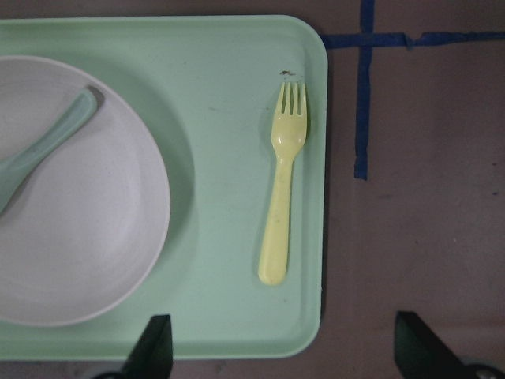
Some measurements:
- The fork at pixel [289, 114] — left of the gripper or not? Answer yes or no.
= No
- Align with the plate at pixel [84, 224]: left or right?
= left
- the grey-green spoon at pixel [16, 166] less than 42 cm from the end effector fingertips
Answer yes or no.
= Yes
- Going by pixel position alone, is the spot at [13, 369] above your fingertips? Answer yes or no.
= No
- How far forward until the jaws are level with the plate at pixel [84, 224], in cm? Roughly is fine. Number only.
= 15
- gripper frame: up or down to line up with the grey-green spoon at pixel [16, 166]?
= up
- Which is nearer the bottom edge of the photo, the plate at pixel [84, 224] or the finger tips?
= The finger tips
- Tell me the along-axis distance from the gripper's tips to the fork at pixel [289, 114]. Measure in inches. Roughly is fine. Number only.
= 6
